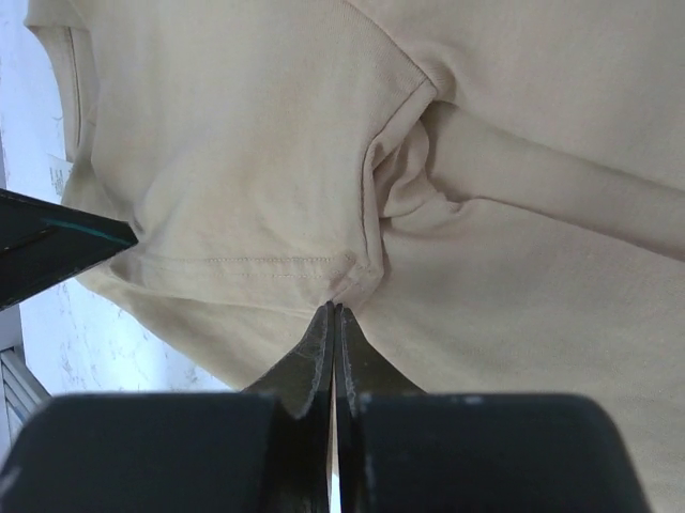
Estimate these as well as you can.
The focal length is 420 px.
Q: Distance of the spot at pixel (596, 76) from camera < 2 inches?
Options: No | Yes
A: No
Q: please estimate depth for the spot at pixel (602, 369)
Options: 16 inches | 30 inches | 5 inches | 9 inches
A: 5 inches
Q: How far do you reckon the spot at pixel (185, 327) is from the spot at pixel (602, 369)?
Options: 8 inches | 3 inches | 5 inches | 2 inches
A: 8 inches
